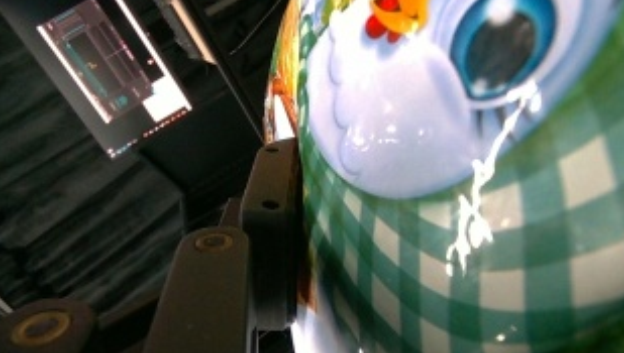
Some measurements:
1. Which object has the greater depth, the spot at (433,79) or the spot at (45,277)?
the spot at (45,277)
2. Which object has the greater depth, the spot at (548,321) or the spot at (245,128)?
the spot at (245,128)
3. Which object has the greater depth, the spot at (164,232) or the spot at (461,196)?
the spot at (164,232)
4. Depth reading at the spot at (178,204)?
2.19 m
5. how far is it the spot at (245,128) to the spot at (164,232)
0.68 m
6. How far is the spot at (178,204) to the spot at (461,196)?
2.24 m
